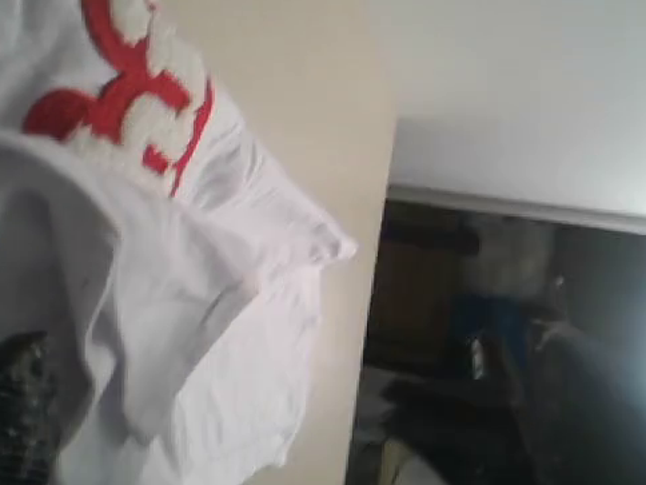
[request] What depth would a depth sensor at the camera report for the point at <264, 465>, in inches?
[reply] 23.4 inches.
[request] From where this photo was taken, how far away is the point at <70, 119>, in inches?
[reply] 9.1 inches.
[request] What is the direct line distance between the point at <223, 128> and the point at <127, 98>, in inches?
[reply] 4.0 inches.
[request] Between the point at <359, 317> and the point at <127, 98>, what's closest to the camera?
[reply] The point at <127, 98>.
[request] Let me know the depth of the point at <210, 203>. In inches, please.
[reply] 14.0 inches.
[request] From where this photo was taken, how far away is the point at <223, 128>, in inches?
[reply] 14.3 inches.
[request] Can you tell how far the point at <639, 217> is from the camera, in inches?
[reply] 51.5 inches.
